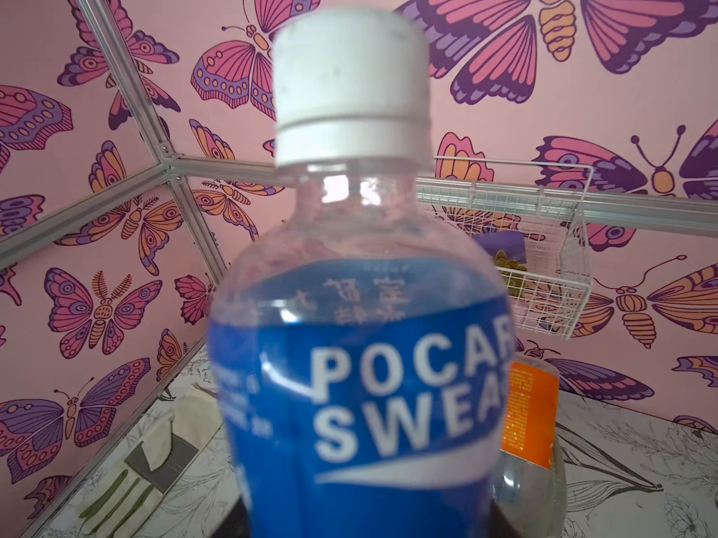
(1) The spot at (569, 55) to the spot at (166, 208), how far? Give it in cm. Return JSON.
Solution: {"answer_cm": 79.0}
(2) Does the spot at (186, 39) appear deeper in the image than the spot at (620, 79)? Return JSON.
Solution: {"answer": true}
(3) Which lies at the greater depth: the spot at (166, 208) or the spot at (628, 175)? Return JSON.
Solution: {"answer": "spot at (166, 208)"}
